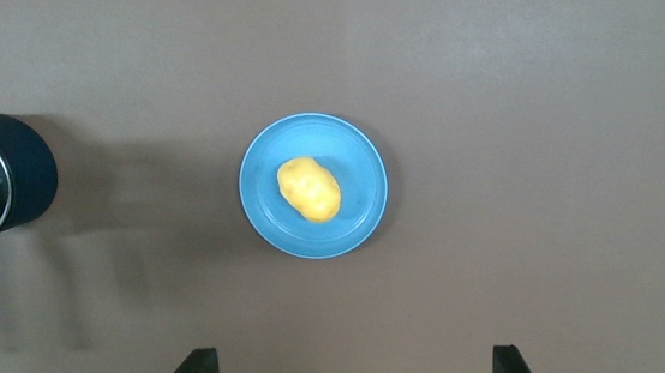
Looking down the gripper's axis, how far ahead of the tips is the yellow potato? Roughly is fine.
~41 centimetres.

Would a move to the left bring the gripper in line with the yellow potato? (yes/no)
Yes.

